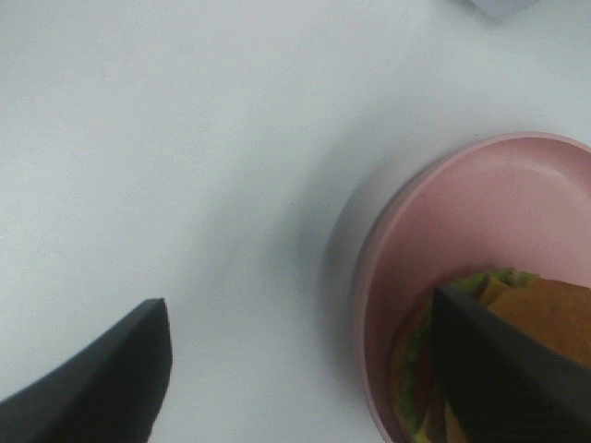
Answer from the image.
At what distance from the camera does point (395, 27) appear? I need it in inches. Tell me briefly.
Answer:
It's 10.5 inches away.
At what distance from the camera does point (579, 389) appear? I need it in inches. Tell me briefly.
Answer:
It's 2.9 inches away.
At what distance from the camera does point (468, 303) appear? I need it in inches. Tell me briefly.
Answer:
It's 4.3 inches away.
